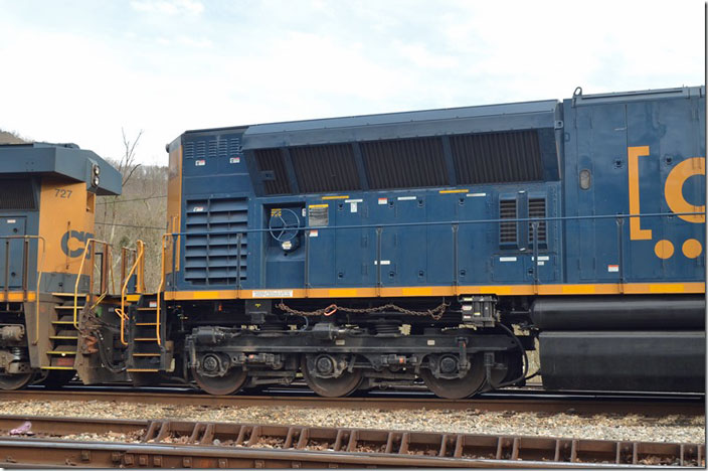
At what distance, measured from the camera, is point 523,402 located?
897 centimetres

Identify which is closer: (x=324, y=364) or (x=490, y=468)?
(x=490, y=468)

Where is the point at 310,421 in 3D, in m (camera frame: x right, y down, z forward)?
(-0.54, 2.30, 8.59)

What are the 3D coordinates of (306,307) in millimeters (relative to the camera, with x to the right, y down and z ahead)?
(-698, 1050, 10102)

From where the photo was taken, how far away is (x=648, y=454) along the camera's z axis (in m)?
6.41

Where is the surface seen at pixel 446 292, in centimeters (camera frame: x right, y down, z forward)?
(123, 76, 922)

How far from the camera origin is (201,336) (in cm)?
982

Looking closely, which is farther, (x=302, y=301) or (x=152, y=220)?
(x=152, y=220)

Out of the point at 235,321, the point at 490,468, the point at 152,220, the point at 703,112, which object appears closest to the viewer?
the point at 490,468

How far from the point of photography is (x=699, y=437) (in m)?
7.13

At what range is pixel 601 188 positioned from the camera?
360 inches

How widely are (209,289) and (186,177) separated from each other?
75.2 inches

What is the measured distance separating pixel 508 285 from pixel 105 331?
6207 millimetres

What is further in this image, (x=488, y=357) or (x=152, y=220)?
(x=152, y=220)

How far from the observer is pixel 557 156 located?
30.4ft

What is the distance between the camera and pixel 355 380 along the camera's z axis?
384 inches

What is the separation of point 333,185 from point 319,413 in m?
3.28

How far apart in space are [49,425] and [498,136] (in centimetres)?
673

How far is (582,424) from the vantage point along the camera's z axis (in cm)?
812

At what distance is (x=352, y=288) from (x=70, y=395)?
461 centimetres

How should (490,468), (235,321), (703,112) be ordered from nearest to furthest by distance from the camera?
(490,468) → (703,112) → (235,321)

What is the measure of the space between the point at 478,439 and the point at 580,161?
169 inches

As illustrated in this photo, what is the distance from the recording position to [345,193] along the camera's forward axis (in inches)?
400
